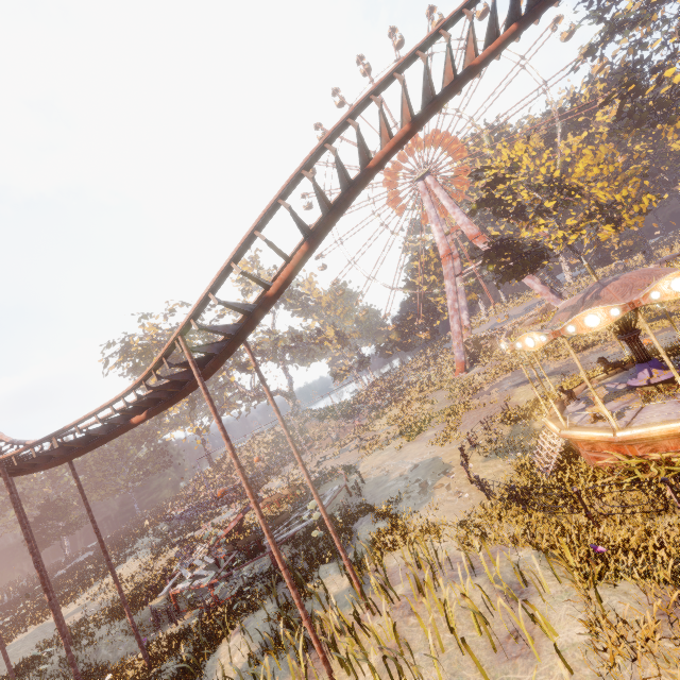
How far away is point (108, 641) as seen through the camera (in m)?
16.2

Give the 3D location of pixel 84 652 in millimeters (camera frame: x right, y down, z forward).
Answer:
(-12131, 14854, 16141)

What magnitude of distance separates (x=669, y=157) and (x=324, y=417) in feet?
198

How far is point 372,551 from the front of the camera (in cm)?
1279

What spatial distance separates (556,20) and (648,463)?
53460mm

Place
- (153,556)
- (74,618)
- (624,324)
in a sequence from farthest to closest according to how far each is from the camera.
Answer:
(153,556) > (74,618) > (624,324)

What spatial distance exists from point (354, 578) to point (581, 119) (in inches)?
2648

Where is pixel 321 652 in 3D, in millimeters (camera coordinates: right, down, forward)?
(-452, 7607, 8266)

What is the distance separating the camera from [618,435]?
10258 mm

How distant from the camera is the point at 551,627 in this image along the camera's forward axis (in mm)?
6254

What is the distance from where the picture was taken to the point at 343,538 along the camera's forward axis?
15852 mm

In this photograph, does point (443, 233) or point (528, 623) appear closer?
point (528, 623)

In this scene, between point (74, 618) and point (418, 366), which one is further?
point (418, 366)

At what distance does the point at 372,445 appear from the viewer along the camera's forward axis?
3144 cm

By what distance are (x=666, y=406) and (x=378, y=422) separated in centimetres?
3242

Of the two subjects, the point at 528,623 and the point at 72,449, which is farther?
the point at 72,449

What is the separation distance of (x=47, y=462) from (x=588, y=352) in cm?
3566

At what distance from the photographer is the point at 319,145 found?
27.9ft

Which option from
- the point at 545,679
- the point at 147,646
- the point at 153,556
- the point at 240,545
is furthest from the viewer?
the point at 153,556

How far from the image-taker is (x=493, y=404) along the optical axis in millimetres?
25000

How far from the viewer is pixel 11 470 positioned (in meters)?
13.6

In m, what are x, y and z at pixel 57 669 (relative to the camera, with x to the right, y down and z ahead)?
(-12.87, 15.05, 15.51)

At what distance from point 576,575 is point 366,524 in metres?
10.3
